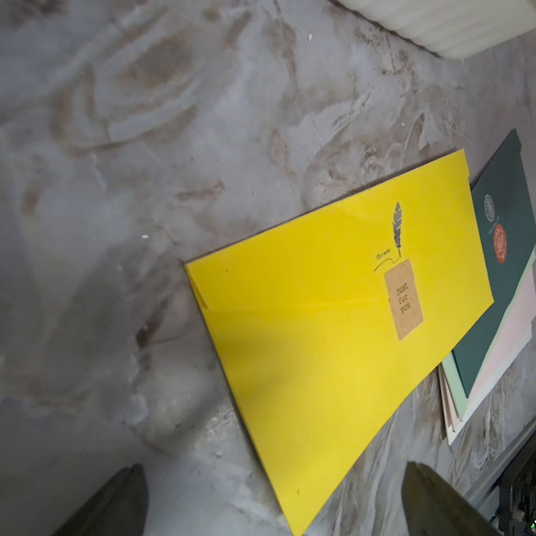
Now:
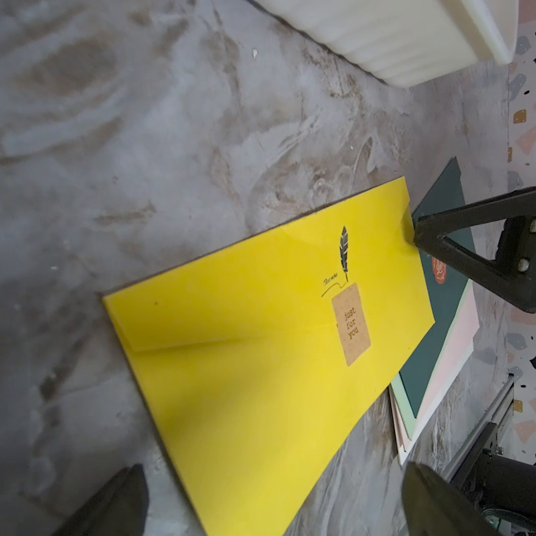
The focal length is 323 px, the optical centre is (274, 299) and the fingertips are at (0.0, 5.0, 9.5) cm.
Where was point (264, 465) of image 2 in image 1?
[318, 426]
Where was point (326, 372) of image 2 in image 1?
[376, 344]
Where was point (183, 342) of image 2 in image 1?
[249, 307]
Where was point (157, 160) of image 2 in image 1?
[225, 142]
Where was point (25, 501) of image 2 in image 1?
[126, 429]
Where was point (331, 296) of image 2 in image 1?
[384, 270]
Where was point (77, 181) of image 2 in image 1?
[163, 162]
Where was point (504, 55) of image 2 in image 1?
out of view
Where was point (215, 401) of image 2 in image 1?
[275, 363]
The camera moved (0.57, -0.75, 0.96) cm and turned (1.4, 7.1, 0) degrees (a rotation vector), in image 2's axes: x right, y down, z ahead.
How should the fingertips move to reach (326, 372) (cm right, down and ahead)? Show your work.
Same point in image 1: (376, 344)
Lens distortion: small, but non-square pixels can throw off triangulation
Depth by eye ≈ 16.1 cm
Right of the camera ≈ 2.6 cm
Down from the camera ≈ 3.4 cm
Offset = (right, down, depth) - fingertips = (2.6, 3.4, 16.1) - (0.0, 5.0, 9.5) = (2.6, -1.6, 6.6) cm
Is that point where the fingertips would close? no
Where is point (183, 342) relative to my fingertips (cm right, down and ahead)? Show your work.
Same point in image 1: (249, 307)
Lens distortion: small, but non-square pixels can throw off triangulation
Depth by eye ≈ 10.5 cm
Right of the camera = (x - centre x) * depth / focal length = (183 - 274) * 10.5 / 323 = -3.0 cm
Down from the camera = (y - centre y) * depth / focal length = (342 - 299) * 10.5 / 323 = 1.4 cm
Offset = (right, down, depth) - fingertips = (-3.0, 1.4, 10.5) - (0.0, 5.0, 9.5) = (-3.0, -3.6, 1.0) cm
Is that point where the fingertips would close? no
